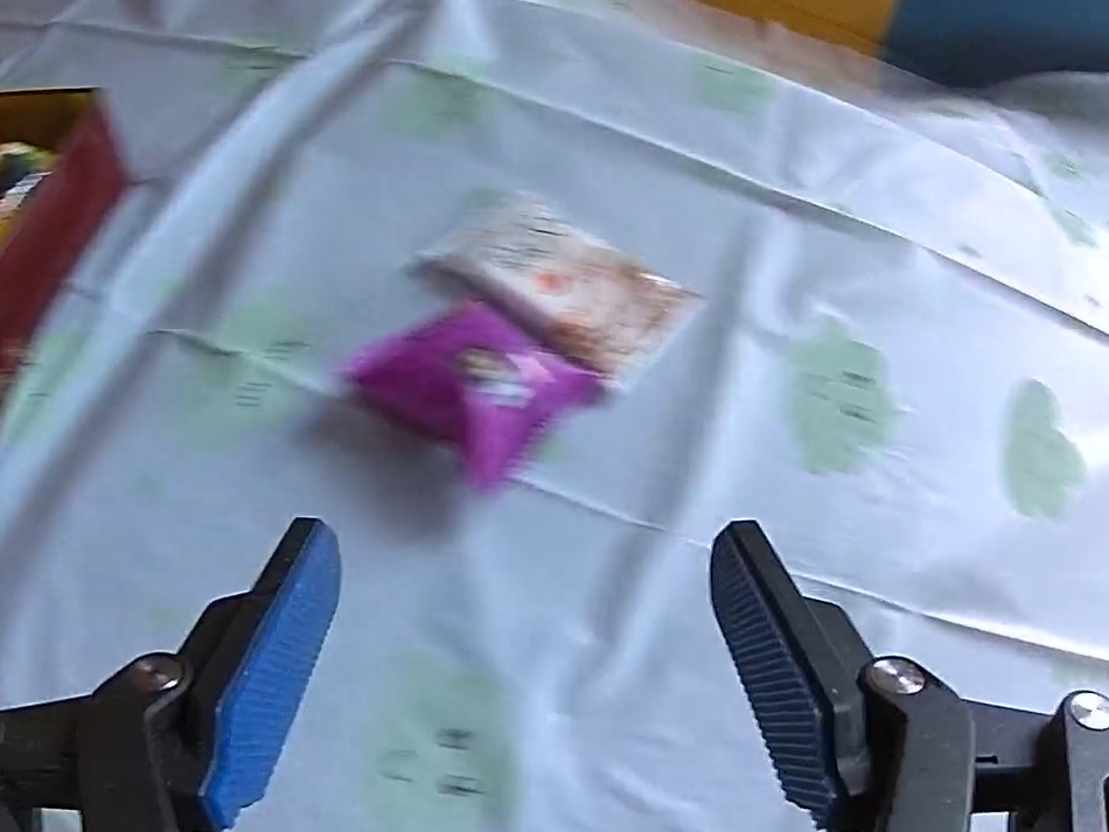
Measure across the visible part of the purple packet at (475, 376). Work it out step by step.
Physical span: about 4.4 cm
Endpoints: (429, 434), (516, 326)
Span in pixels = sqrt((516 - 429)^2 + (434 - 326)^2) = 139 px
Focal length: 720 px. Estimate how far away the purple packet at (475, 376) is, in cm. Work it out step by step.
Distance from the camera = focal length * physical span / span in pixels = 720 * 4.4 / 139 = 22.8 cm
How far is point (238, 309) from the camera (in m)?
0.256
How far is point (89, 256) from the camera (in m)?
0.268
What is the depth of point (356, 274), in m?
0.268
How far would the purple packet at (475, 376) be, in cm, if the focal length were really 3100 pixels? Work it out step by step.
Distance from the camera = focal length * physical span / span in pixels = 3100 * 4.4 / 139 = 98.1 cm
